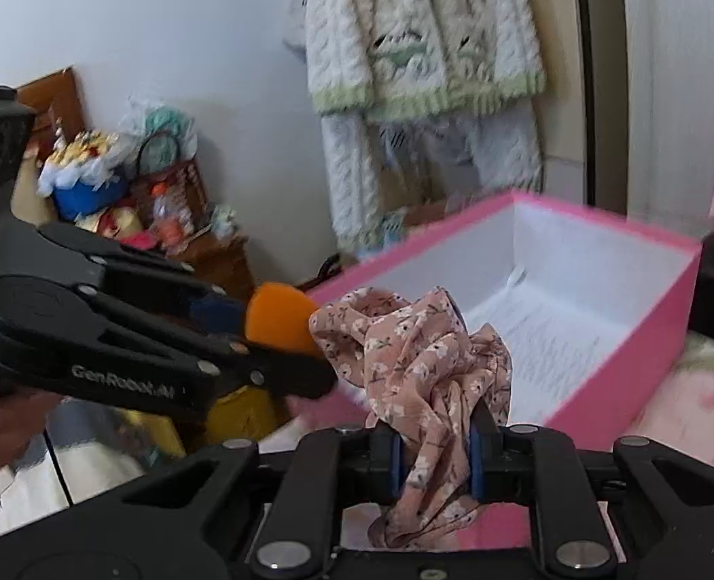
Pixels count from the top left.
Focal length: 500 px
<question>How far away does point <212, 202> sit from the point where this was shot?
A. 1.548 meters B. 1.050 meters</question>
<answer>A</answer>
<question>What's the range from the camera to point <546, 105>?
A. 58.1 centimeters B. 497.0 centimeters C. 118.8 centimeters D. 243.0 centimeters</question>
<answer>C</answer>
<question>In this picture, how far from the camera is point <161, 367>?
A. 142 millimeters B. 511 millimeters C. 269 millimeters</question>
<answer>A</answer>
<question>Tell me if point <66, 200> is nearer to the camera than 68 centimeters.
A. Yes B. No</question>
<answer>B</answer>
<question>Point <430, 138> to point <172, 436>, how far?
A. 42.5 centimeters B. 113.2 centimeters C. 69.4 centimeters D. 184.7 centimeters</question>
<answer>B</answer>
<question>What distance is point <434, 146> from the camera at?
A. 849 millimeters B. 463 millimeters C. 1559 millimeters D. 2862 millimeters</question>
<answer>C</answer>
